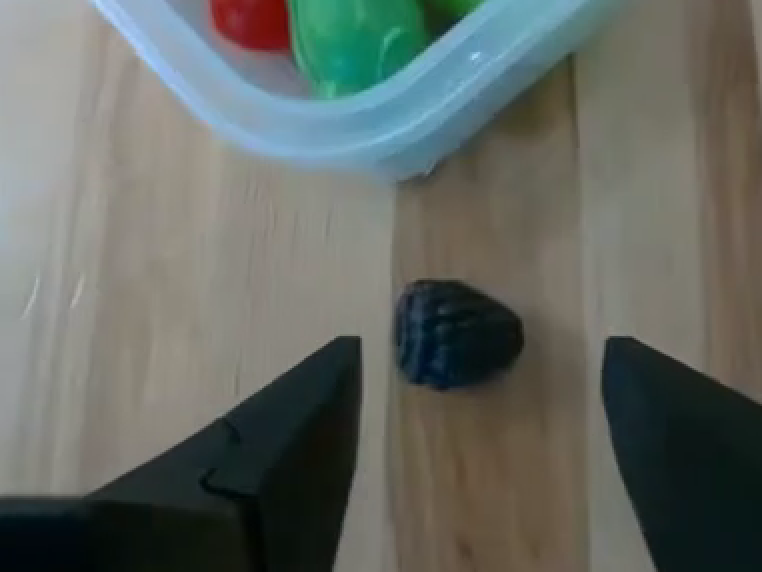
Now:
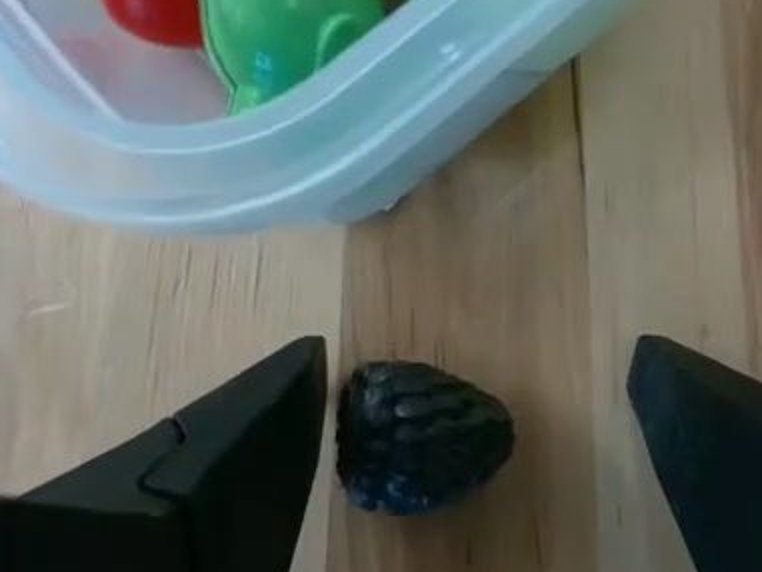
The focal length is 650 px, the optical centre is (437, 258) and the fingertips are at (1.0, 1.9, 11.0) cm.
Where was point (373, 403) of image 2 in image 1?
[419, 306]
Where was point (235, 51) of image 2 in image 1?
[317, 53]
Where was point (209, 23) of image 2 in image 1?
[297, 33]
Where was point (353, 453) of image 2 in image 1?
[405, 347]
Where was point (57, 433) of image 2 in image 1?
[180, 350]
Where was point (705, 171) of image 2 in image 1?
[672, 142]
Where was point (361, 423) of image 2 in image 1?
[410, 323]
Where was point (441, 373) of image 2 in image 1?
[469, 287]
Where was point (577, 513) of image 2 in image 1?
[570, 393]
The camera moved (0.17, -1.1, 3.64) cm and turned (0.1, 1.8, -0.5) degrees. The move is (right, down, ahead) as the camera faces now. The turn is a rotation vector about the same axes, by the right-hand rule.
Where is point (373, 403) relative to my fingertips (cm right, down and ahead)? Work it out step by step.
Match in image 1: (419, 306)
Lens distortion: small
With the camera's turn undone = (419, 306) rotated by (-0.1, -1.8, 0.5) degrees = (398, 307)
Shift in y = 307 - 403 = -96 px
Pixels from centre = 307 - 258 = 49 px
Depth = (focal length * move down - pixels from centre * move ahead) / shift = (650 * (-1.1) - 49 * 3.64) / (-96) = (-715 - 178.36) / (-96) = -893.36 / (-96) = 9.3 cm
Right of the camera = (x - centre x) * depth / focal length = (373 - 437) * 9.3 / 650 = -0.9 cm
Down from the camera = (y - centre y) * depth / focal length = (403 - 258) * 9.3 / 650 = 2.1 cm
Offset = (right, down, depth) - fingertips = (-0.9, 2.1, 9.3) - (1.0, 1.9, 11.0) = (-1.9, 0.2, -1.7) cm
If I closed now, would that point be between the fingertips? yes
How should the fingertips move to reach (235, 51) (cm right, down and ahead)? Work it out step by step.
Match in image 1: (317, 53)
Lens distortion: small
With the camera's turn undone = (317, 53) rotated by (-0.1, -1.8, 0.5) degrees = (298, 52)
Shift in x = 298 - 235 = 63 px
Pixels from centre = 298 - 437 = -139 px
Depth = (focal length * move right - pixels from centre * move ahead) / shift = (650 * 0.17 - (-139) * 3.64) / 63 = (110.5 - (-505.96)) / 63 = 616.46 / 63 = 9.8 cm
Right of the camera = (x - centre x) * depth / focal length = (235 - 437) * 9.8 / 650 = -3.0 cm
Down from the camera = (y - centre y) * depth / focal length = (51 - 258) * 9.8 / 650 = -3.1 cm
Offset = (right, down, depth) - fingertips = (-3.0, -3.1, 9.8) - (1.0, 1.9, 11.0) = (-4.0, -5.0, -1.2) cm
If I closed now, would that point be between the fingertips? no
